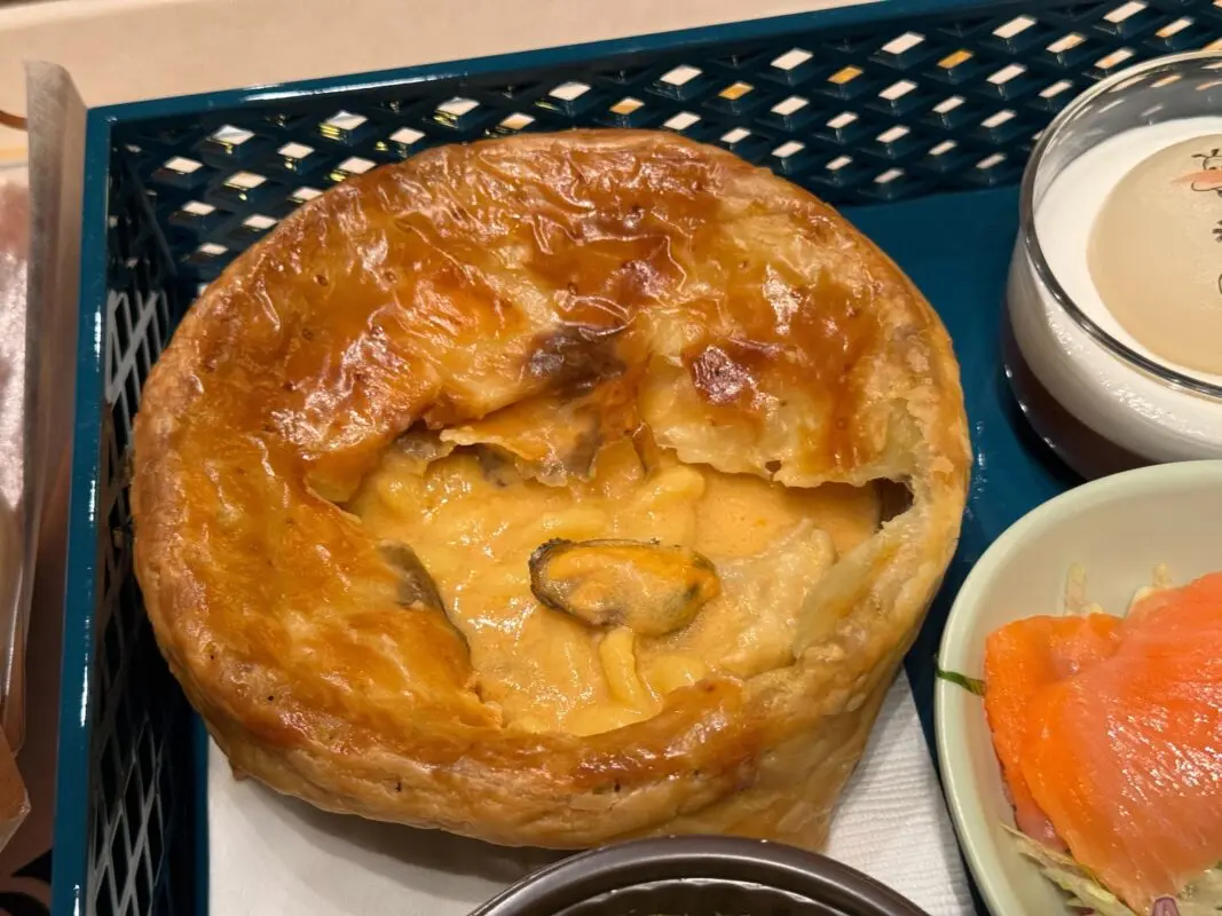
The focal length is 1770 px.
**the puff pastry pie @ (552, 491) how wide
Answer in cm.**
About 15.6 cm.

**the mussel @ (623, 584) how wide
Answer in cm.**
About 1.6 cm.

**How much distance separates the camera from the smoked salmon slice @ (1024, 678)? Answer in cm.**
About 30.9 cm.

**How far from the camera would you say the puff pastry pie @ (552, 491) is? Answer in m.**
About 0.343 m.

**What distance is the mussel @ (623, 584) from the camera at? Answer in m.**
About 0.320 m.

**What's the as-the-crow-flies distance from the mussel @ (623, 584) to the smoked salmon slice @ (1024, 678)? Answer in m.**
About 0.073 m.

